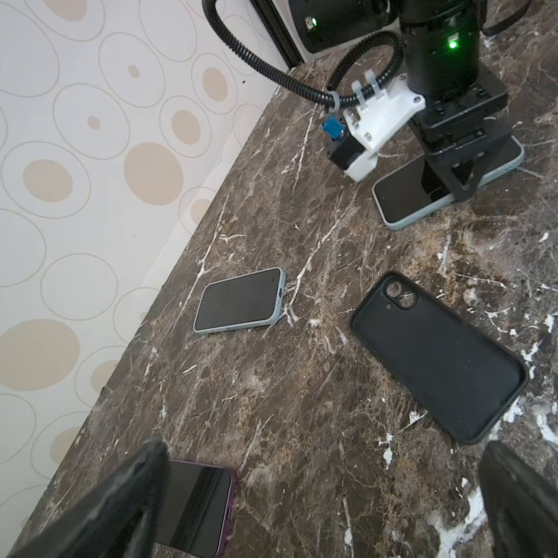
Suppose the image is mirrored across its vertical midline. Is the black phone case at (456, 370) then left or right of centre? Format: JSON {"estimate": "left"}
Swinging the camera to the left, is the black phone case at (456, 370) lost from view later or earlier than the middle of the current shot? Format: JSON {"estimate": "earlier"}
